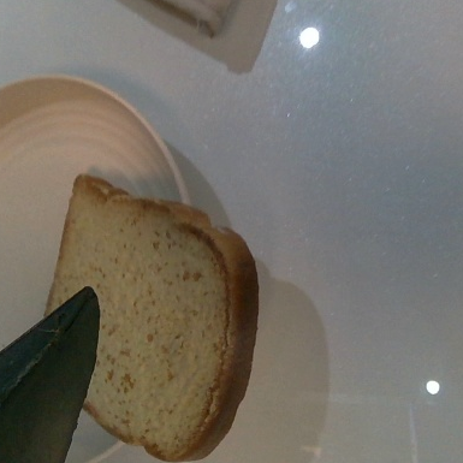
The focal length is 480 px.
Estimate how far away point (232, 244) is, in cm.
19.6
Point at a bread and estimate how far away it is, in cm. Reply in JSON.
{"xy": [160, 316], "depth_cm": 20.7}
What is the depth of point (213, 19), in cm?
25.1
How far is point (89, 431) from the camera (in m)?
0.25
